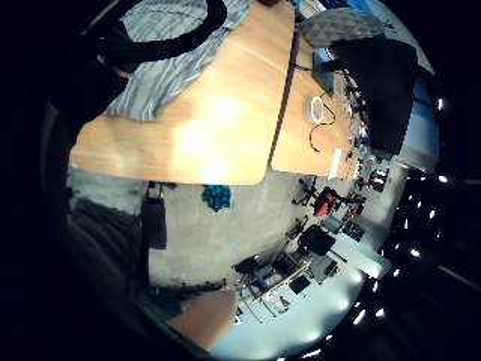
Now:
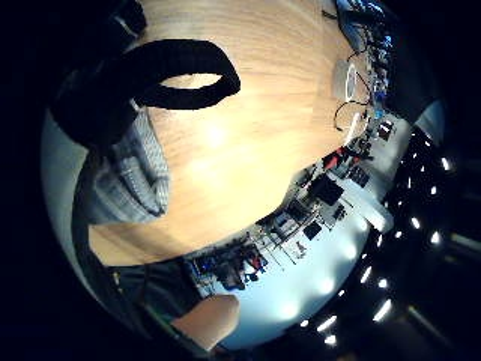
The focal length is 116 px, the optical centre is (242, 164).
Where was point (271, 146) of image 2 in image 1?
[252, 158]
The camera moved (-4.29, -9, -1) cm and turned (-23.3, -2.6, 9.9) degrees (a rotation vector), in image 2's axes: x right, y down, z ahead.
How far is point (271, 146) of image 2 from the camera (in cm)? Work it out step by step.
Match in image 1: (252, 158)
Lens distortion: small
With the camera's turn undone = (252, 158) rotated by (23.3, 2.6, -9.9) degrees = (253, 104)
Disparity in y = 104 - 146 = -42 px
Pixels from centre = 104 - 164 = -60 px
Depth = (focal length * move down - pixels from centre * move ahead) / disparity = (116 * (-9) - (-60) * (-1)) / (-42) = (-1044 - 60) / (-42) = -1104 / (-42) = 26.3 cm
